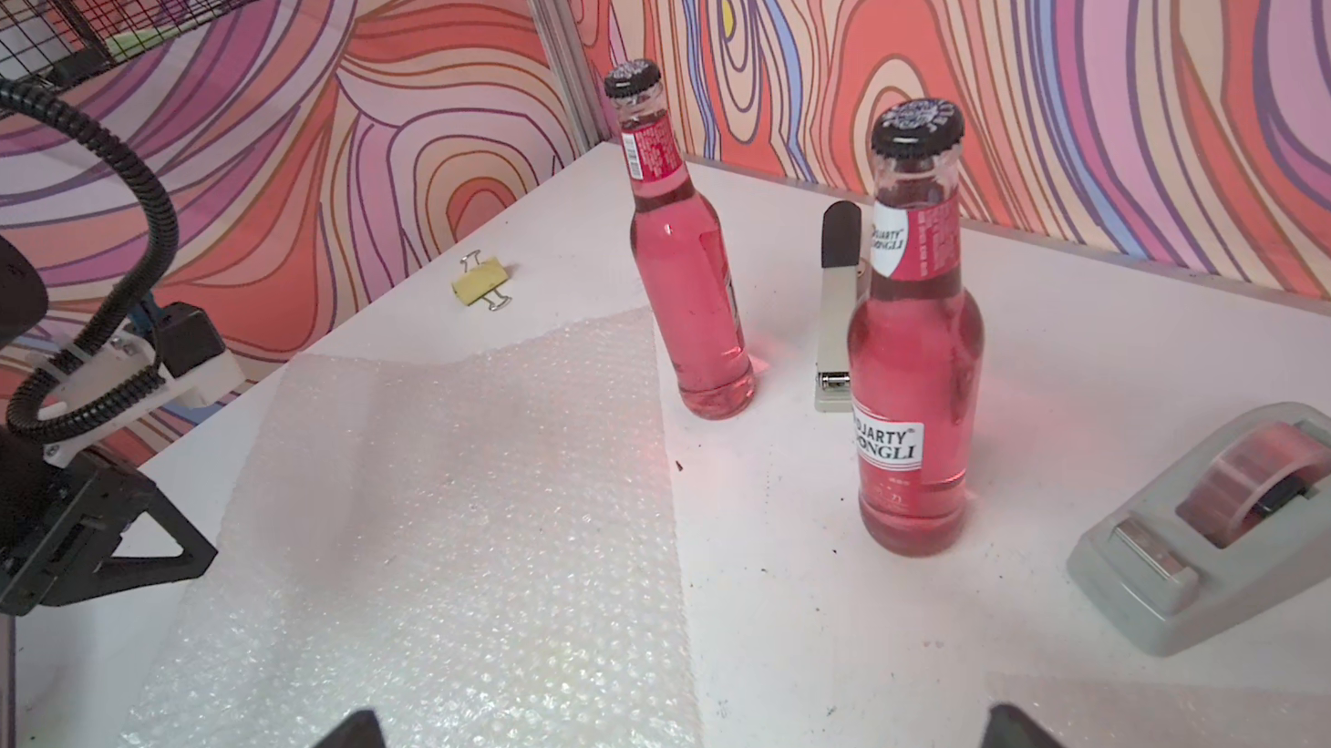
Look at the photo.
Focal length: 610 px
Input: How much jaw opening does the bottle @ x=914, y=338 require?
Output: 51mm.
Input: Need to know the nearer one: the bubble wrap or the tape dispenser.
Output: The tape dispenser.
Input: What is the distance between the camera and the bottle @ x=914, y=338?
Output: 236mm.
